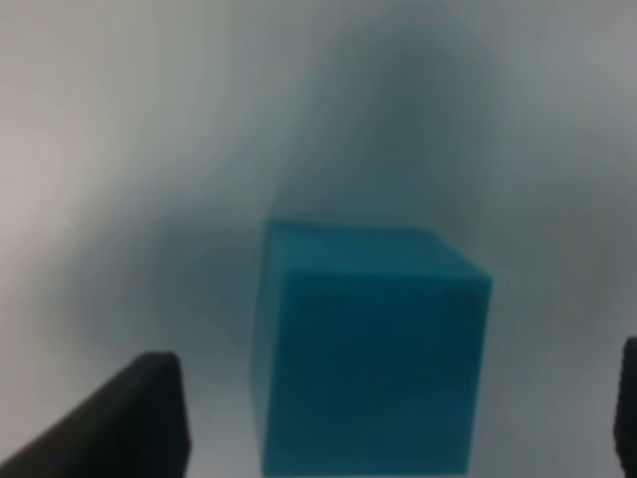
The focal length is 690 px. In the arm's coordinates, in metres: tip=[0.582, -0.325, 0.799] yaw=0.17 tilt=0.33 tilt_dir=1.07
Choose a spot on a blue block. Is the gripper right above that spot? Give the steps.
Blue block: pixel (372, 313)
Going straight down, the gripper lands at: (389, 379)
Offset right in the image ≈ -0.003 m
Offset up in the image ≈ 0.012 m
Image right, in the arm's axes = (cos(yaw), sin(yaw)) = (cos(0.17), sin(0.17)) = (0.986, 0.169)
Image up, in the arm's axes = (-sin(yaw), cos(yaw)) = (-0.169, 0.986)
Move = offset right · image right + offset up · image up = -0.003 · (0.986, 0.169) + 0.012 · (-0.169, 0.986) = (-0.005, 0.011) m
Goal = tip + move = (0.582, -0.325) + (-0.005, 0.011) = (0.577, -0.314) m
Distance to move = √((-0.005)² + 0.011²) = 0.012 m
Lined up (within 0.02 m)? 0.012 < 0.02, so yes
